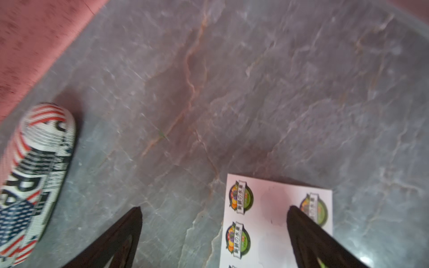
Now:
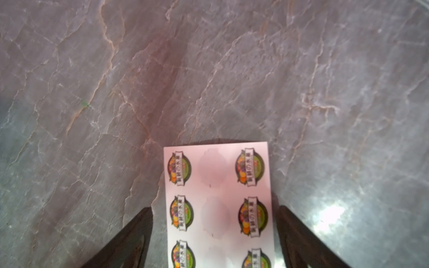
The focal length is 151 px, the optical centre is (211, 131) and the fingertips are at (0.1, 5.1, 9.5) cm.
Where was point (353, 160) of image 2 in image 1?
out of view
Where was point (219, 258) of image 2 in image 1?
out of view
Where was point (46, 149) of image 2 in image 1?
[121, 167]
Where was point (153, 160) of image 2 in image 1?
[219, 200]
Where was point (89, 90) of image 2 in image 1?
[167, 123]
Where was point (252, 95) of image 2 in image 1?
[326, 159]
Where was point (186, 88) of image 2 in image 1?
[258, 139]
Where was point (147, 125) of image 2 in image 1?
[217, 165]
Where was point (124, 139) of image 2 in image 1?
[194, 173]
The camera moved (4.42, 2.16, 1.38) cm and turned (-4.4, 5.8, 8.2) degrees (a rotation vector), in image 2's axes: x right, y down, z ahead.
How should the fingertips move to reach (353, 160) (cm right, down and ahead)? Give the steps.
Match in image 1: out of view, so can't triangulate
Depth ~ 9.0 cm
Right of the camera = (x - centre x) * depth / focal length = (353 - 211) * 9.0 / 151 = 8.5 cm
Down from the camera = (y - centre y) * depth / focal length = (160 - 131) * 9.0 / 151 = 1.7 cm
From the fingertips = (right, down, depth) - fingertips = (8.5, 1.7, 9.0) - (0.1, 5.1, 9.5) = (8.4, -3.4, -0.5) cm
Between the fingers? no
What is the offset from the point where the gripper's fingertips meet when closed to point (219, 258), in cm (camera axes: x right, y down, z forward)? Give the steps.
Match in image 1: out of view, so can't triangulate
Depth ~ 10.3 cm
Right of the camera ~ 0.6 cm
Down from the camera ~ 8.2 cm
From the fingertips = (right, down, depth) - fingertips = (0.6, 8.2, 10.3) - (0.1, 5.1, 9.5) = (0.5, 3.1, 0.8) cm
Between the fingers? no
